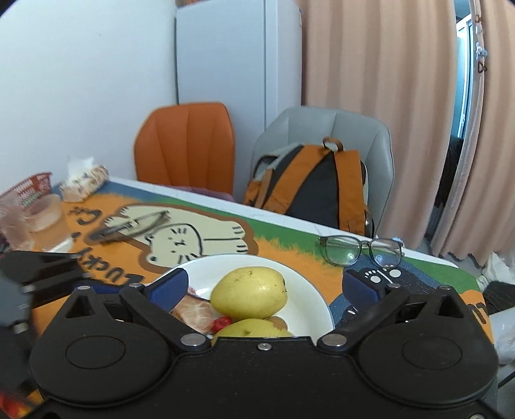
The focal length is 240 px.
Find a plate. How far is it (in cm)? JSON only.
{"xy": [306, 315], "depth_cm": 23.0}
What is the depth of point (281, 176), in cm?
67.3
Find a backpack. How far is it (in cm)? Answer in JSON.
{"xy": [310, 182], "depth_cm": 64.5}
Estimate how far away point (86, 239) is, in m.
0.37
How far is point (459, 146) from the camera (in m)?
1.06
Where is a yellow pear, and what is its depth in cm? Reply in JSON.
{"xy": [251, 291], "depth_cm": 21.9}
